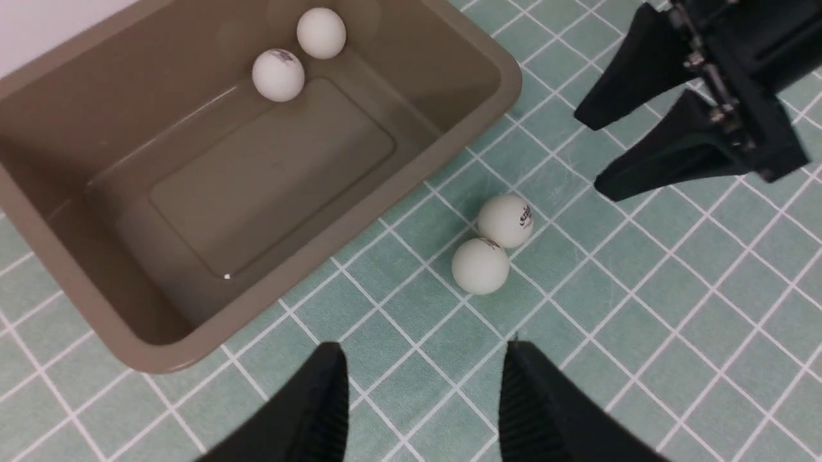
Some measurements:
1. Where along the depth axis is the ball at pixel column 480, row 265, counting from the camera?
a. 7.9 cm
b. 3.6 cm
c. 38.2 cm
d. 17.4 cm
c.
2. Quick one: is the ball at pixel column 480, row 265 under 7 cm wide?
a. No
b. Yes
b.
